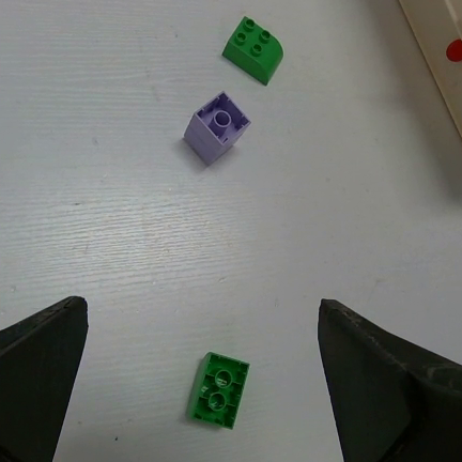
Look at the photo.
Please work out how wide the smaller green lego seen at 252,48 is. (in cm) Roughly 4.6 cm.
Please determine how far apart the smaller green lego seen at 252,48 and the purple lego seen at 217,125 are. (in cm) That's roughly 9.2 cm.
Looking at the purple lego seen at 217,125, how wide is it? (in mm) I'd say 47 mm.
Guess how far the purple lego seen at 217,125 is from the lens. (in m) Looks like 0.307 m.
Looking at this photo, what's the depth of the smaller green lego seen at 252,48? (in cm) 34.7 cm, roughly.
